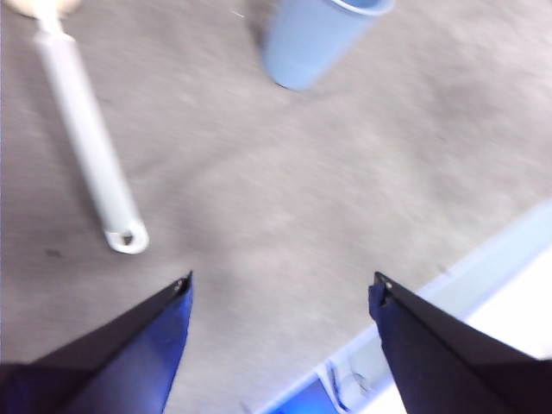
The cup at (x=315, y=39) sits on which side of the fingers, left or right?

right

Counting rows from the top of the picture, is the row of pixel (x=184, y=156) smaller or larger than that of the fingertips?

smaller

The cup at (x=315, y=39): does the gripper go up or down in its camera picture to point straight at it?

up

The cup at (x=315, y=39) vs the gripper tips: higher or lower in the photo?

higher

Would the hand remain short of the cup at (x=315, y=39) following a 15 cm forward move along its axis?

yes

